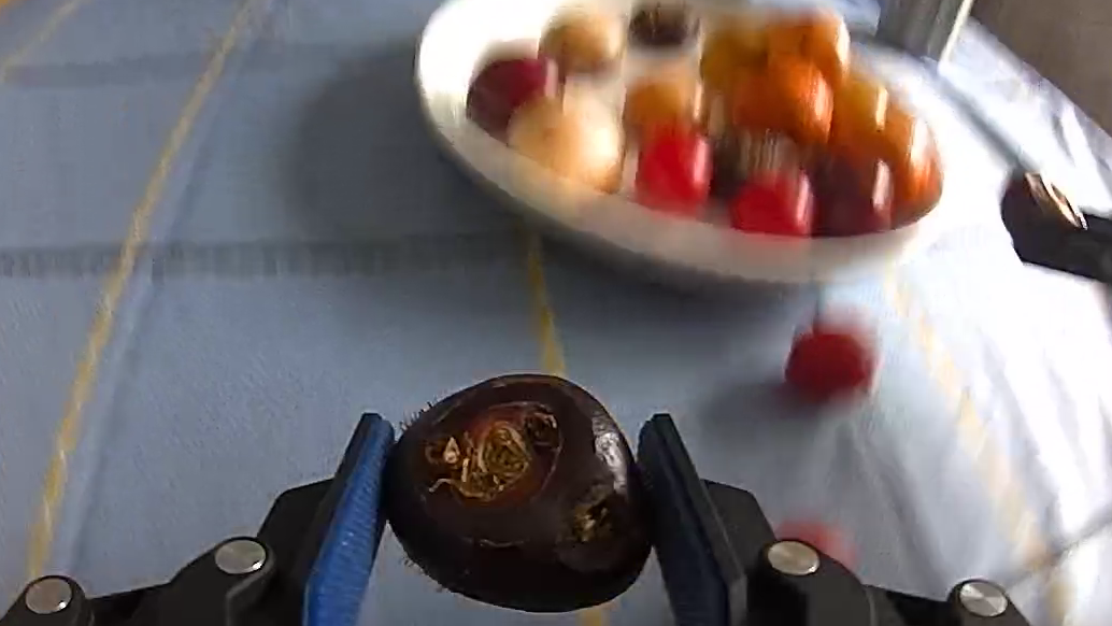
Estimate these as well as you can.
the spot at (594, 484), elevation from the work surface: 74 mm
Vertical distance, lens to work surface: 168 mm
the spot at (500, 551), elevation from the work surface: 71 mm
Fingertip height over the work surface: 51 mm
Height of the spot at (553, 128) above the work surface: 37 mm
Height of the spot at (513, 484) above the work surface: 73 mm
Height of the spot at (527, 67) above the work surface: 40 mm
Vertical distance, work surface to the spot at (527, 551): 71 mm
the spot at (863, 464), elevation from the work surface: 0 mm
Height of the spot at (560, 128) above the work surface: 38 mm
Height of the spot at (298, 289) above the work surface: 0 mm
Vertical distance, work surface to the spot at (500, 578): 67 mm
